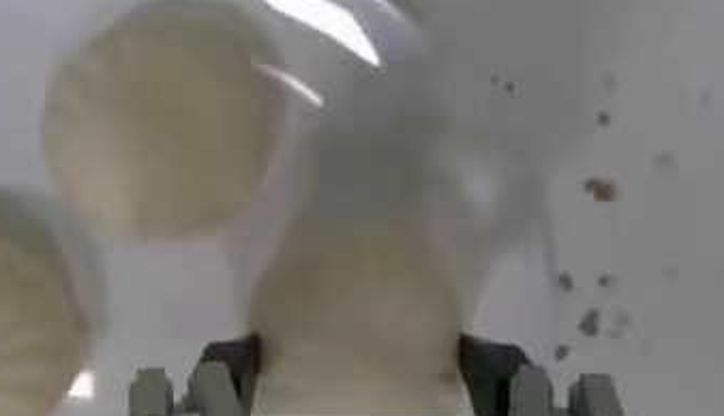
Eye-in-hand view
<question>Compute the norm of the vector from the plate located at [508, 294] to the spot at pixel [543, 157].
A. 9.7 centimeters
B. 25.4 centimeters
C. 15.7 centimeters
D. 6.0 centimeters</question>
<answer>D</answer>
<question>Give an estimate of the distance between the spot at pixel [56, 138] and the spot at pixel [630, 320].
A. 14.6 centimeters
B. 24.6 centimeters</question>
<answer>B</answer>
<question>the spot at pixel [292, 123] further than 20 centimeters from cam
A. Yes
B. No</question>
<answer>A</answer>
<question>Looking at this photo, what's the depth of the spot at pixel [56, 138]?
A. 12.3 centimeters
B. 6.0 centimeters
C. 25.3 centimeters</question>
<answer>C</answer>
